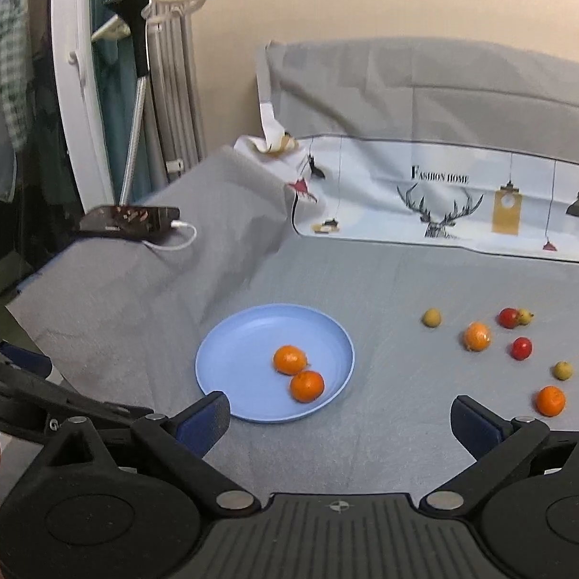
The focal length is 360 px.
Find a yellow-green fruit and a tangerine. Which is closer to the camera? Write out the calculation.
Yellow-green fruit: at (432, 319), depth: about 51.3 cm
Tangerine: at (308, 385), depth: about 38.9 cm
Comparison: 38.9 < 51.3
Answer: tangerine
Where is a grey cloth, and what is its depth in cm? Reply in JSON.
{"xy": [488, 95], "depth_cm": 59.7}
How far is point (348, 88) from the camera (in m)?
0.677
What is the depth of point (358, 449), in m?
0.365
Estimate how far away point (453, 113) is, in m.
0.640
